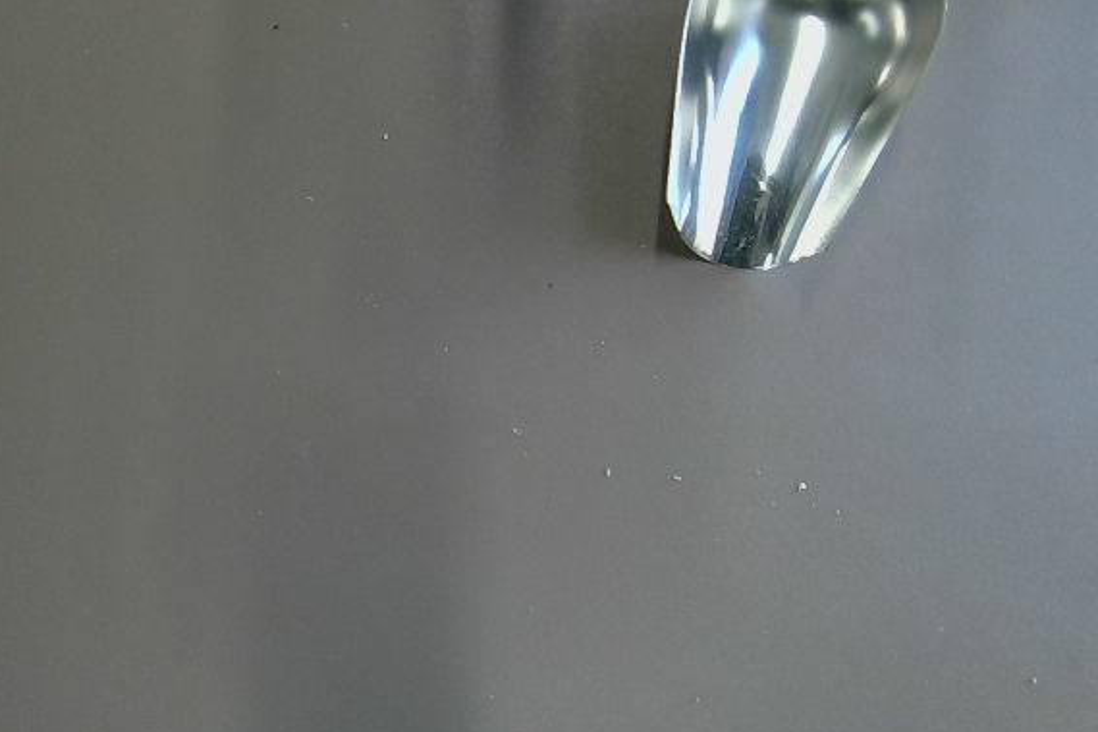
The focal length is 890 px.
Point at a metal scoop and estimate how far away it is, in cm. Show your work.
Location: (803, 87)
Edges: (675, 77), (903, 104)
Size in the image = √((903 − 675)² + (104 − 77)²) = 230 px
Real size ≈ 9.2 cm
Depth = focal length × real size ÷ size in the image = 890 × 9.2 ÷ 230 = 35.6 cm
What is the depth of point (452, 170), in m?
0.389
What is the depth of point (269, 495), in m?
0.383
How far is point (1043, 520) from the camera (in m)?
0.369
